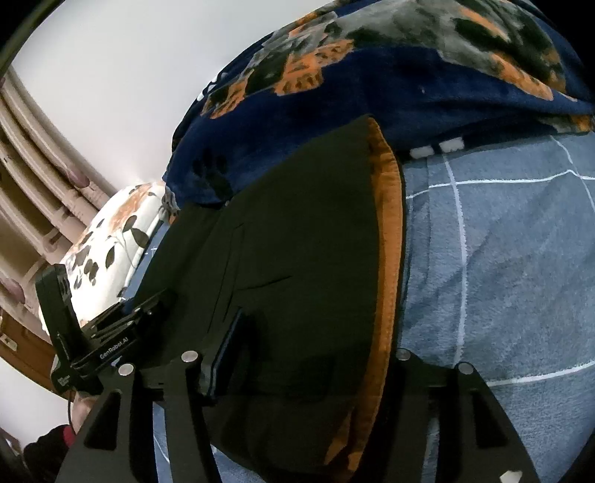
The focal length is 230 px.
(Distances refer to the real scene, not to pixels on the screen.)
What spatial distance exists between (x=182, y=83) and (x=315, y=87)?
49.0 cm

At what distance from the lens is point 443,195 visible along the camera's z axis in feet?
0.365

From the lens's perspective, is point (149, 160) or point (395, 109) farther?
point (149, 160)

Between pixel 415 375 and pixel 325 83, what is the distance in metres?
0.168

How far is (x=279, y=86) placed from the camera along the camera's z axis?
5.70 inches

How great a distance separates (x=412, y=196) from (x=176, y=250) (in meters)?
0.234

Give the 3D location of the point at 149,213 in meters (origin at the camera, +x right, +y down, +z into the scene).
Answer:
(-0.367, -0.100, 0.486)

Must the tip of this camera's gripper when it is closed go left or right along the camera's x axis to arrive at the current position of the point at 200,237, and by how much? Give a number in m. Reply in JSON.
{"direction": "left", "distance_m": 0.100}

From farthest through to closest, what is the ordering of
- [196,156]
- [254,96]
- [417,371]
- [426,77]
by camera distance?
1. [196,156]
2. [254,96]
3. [426,77]
4. [417,371]

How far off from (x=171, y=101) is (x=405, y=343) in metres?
0.669

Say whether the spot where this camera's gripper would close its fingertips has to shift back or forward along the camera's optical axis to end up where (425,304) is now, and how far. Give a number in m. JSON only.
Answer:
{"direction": "back", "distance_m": 0.041}

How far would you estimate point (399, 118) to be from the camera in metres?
0.117

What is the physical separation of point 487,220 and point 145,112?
0.764m

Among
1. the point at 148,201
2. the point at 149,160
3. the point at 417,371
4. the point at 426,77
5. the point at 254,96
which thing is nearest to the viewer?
the point at 417,371

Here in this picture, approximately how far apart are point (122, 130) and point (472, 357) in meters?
0.917

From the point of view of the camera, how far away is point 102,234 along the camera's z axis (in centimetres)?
50.2

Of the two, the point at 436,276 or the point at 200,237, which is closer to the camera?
the point at 436,276

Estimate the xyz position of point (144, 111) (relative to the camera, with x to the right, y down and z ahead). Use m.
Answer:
(-0.438, -0.410, 0.465)

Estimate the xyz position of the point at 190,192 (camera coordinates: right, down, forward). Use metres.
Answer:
(-0.131, -0.076, 0.259)

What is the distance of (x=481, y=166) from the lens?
10.2 centimetres

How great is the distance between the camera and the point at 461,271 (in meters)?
0.085

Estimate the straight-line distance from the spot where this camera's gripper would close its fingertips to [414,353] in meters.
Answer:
0.069

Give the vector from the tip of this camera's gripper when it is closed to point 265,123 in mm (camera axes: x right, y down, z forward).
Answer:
(-26, -141, 34)

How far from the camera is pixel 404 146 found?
0.132 m

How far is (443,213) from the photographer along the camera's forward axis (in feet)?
0.347

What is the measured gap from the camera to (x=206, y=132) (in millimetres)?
201

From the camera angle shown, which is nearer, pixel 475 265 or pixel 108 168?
pixel 475 265
